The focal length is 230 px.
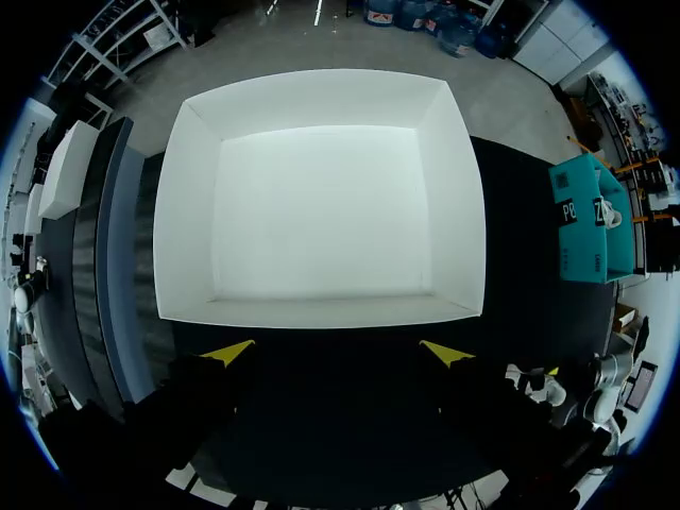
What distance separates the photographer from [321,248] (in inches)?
13.68

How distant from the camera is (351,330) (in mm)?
348

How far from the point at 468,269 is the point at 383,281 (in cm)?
14.1

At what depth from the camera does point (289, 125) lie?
0.337 meters

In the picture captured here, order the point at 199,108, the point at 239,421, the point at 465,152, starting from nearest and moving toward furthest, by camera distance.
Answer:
the point at 465,152 → the point at 199,108 → the point at 239,421

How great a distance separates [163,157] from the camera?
13.68 inches

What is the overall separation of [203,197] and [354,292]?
0.293m

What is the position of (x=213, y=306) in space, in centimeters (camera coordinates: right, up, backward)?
(-18.4, -6.8, -28.9)

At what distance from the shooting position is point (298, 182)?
1.137 feet

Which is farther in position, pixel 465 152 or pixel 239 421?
pixel 239 421

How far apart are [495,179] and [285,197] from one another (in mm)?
408

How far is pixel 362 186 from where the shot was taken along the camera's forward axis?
34.7 centimetres

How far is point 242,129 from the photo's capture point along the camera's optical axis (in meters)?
0.324

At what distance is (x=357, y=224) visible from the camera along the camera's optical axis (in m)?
0.347

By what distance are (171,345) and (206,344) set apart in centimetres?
10.3

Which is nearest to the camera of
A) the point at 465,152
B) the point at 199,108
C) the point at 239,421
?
the point at 465,152

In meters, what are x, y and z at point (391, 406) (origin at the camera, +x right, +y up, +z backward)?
(0.099, -0.272, -0.347)

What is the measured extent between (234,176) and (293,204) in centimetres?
12.6

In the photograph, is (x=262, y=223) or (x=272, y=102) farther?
(x=262, y=223)

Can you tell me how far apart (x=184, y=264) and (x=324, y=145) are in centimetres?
29.1

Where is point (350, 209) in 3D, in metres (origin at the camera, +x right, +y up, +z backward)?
(0.019, 0.080, -0.347)

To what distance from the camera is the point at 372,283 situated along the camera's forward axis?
0.348 metres
